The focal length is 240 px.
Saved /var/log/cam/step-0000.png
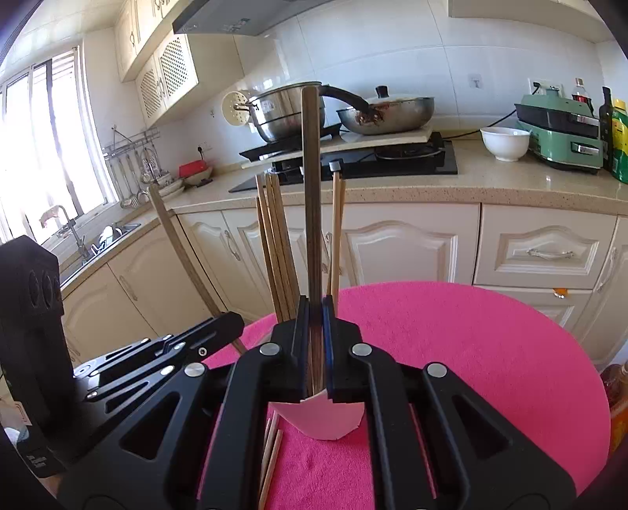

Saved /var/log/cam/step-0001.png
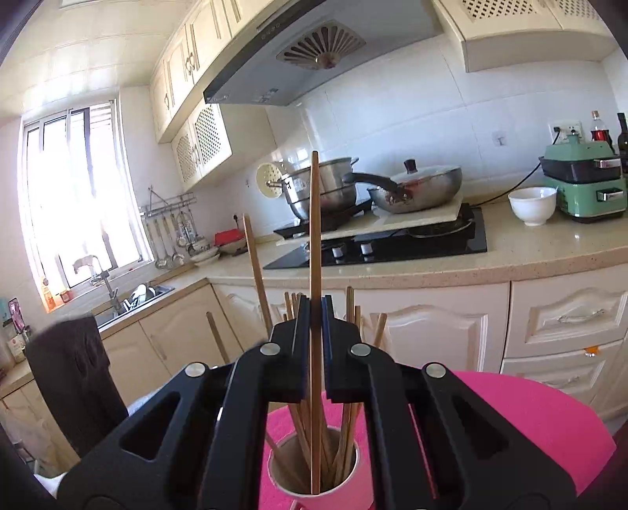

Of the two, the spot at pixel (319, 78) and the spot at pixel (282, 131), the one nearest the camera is the spot at pixel (319, 78).
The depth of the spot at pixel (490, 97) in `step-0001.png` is 61 cm.
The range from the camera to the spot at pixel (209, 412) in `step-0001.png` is 6 cm.
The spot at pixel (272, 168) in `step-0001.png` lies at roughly 132 cm from the camera.
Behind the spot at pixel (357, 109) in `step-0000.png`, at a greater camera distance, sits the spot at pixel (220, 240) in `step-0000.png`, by 41 cm.
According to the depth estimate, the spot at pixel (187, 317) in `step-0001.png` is 99 cm from the camera.
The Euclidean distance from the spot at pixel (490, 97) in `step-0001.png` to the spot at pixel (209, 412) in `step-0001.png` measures 107 cm.
